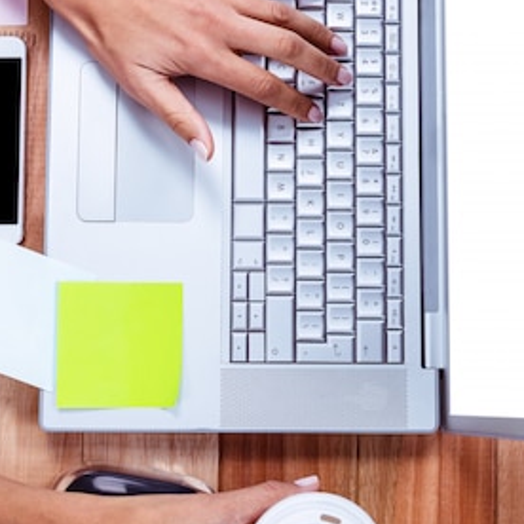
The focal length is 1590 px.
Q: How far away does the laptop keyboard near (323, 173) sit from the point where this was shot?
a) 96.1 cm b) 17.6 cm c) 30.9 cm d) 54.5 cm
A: a
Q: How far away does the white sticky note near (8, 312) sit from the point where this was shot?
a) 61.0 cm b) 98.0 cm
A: b
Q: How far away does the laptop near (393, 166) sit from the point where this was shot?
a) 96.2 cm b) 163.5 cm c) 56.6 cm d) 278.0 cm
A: a
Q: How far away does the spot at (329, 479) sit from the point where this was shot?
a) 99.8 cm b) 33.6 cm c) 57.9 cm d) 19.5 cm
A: a
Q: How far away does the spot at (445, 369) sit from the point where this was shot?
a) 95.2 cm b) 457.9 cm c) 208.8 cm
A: a
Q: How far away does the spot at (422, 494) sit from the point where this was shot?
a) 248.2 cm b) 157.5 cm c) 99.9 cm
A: c
